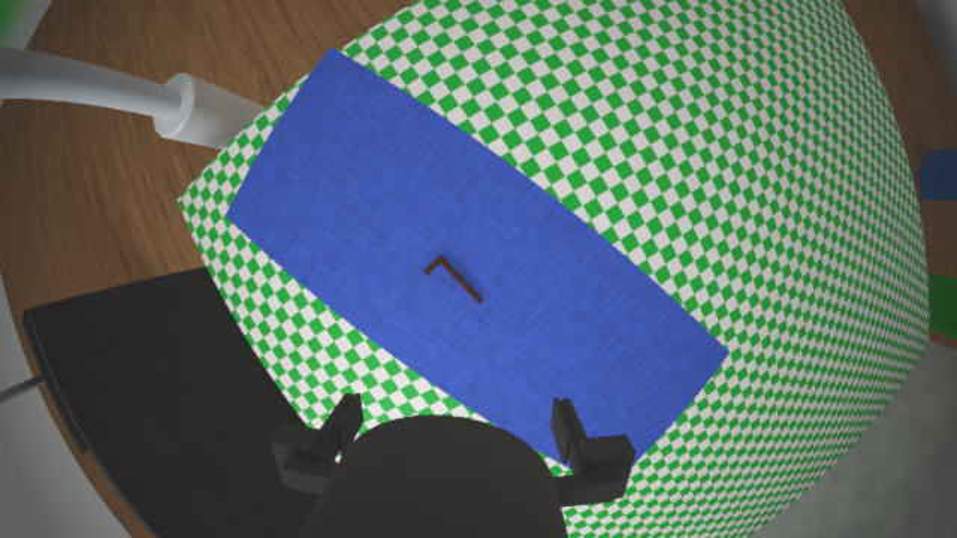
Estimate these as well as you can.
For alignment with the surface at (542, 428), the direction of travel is right.
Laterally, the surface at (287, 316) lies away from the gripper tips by 20.9cm left.
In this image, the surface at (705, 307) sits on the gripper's right.
